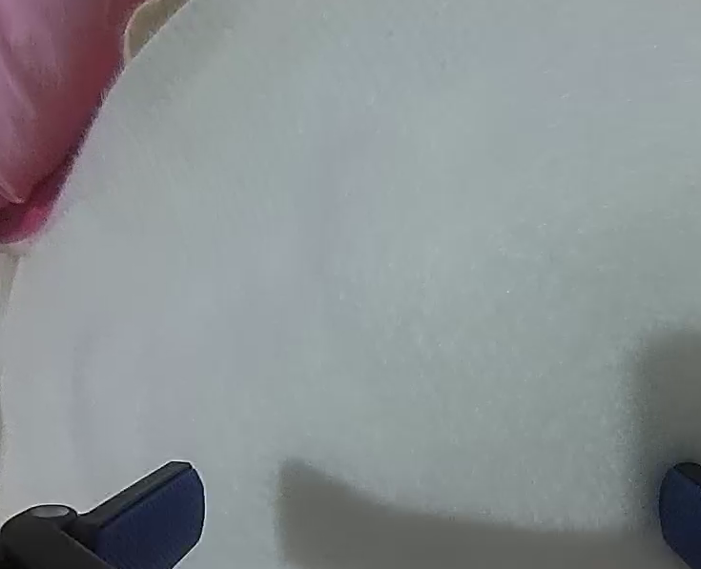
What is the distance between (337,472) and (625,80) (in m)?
0.12

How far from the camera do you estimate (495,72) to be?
176 millimetres

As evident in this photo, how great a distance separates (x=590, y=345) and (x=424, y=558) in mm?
67

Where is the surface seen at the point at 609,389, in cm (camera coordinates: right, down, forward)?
(5.5, 2.2, 14.2)

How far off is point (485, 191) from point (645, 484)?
79 millimetres

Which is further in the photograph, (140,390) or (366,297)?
(140,390)

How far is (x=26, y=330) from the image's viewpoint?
310 millimetres

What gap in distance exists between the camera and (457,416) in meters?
0.17

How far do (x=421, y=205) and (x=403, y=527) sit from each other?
0.08 meters

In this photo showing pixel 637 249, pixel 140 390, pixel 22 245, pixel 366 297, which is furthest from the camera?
pixel 22 245

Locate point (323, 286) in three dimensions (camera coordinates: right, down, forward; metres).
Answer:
(-0.007, 0.001, 0.198)

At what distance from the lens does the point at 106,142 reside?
0.27 meters

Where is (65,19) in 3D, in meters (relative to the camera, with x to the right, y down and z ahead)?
(-0.118, -0.107, 0.259)

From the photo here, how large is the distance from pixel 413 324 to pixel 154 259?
11.5cm

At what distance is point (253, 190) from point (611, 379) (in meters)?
0.13

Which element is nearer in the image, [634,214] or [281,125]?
[634,214]

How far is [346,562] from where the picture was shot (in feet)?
0.59

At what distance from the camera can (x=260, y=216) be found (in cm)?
21.8

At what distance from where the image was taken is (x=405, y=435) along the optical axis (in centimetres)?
17.4

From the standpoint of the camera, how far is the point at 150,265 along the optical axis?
25.2 cm

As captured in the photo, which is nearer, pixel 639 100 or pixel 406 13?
pixel 639 100

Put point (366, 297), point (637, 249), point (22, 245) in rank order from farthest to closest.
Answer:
point (22, 245), point (366, 297), point (637, 249)

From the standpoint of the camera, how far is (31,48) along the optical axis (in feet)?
0.87
